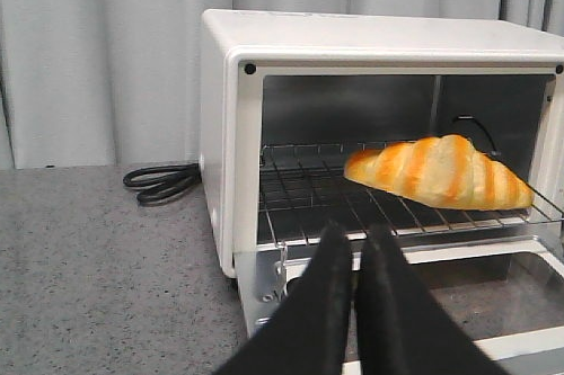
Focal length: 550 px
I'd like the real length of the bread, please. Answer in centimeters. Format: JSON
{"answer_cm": 14.1}
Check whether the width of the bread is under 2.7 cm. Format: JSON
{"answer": false}
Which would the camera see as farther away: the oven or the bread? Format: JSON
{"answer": "oven"}
